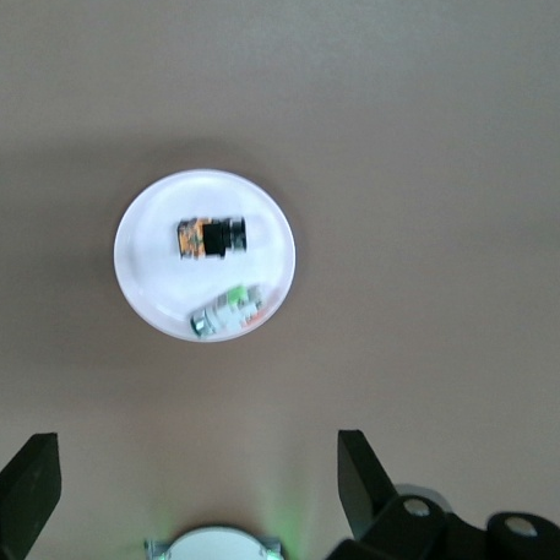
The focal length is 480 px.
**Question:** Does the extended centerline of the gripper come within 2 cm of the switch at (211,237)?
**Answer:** no

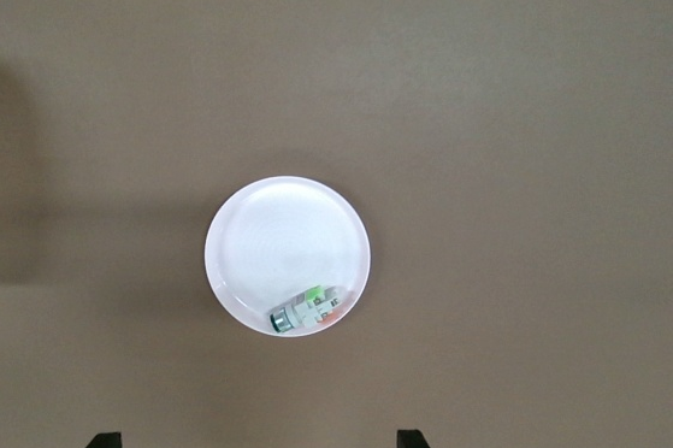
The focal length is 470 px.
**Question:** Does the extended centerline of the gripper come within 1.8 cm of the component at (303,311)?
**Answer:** no

